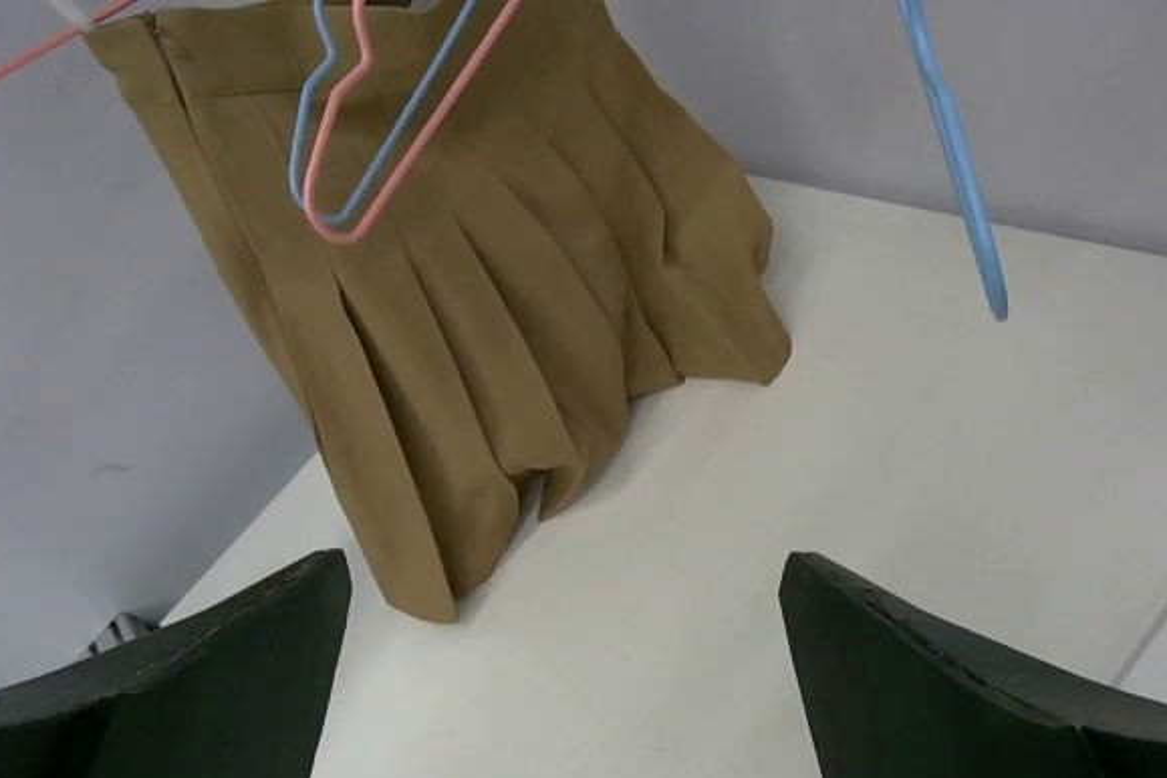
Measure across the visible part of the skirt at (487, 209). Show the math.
Real span ≈ 33.6 cm
Opposite edges: (256, 334), (678, 107)
Apparent span = √((678 - 256)² + (334 - 107)²) = 479 px
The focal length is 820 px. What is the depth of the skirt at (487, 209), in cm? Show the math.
Distance = focal length · real span / apparent span = 820 · 33.6 / 479 = 57.5 cm
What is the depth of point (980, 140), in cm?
58.4
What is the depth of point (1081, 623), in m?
0.435
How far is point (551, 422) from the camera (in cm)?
57.8
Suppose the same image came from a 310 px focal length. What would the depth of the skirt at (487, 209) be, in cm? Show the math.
Distance = focal length · real span / apparent span = 310 · 33.6 / 479 = 21.7 cm
